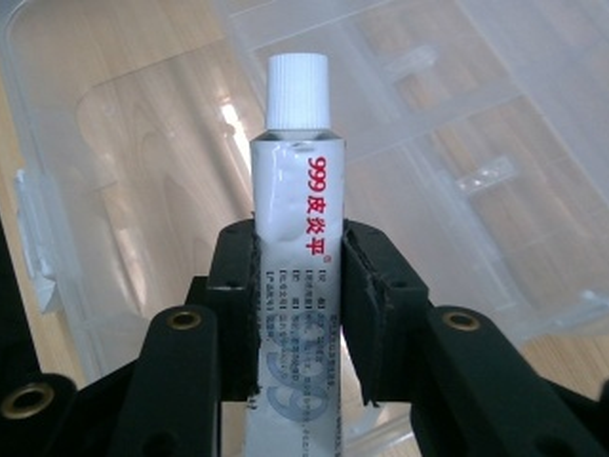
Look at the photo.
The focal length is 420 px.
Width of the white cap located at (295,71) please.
14 mm
